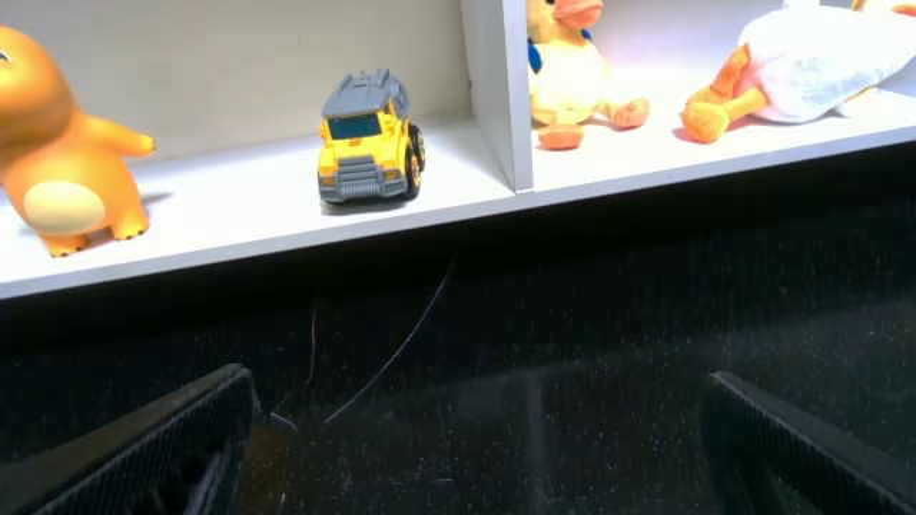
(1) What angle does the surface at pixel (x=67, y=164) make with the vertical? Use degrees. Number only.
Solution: 7
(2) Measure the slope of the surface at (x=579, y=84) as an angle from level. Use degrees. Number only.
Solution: 64
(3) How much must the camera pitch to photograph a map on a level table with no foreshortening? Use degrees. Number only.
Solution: 55
